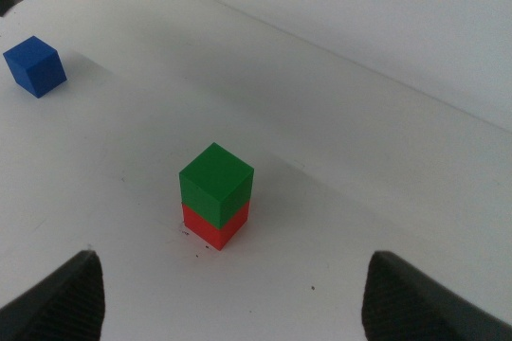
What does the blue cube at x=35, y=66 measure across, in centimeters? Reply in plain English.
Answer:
The estimated width of the blue cube at x=35, y=66 is 7.3 cm.
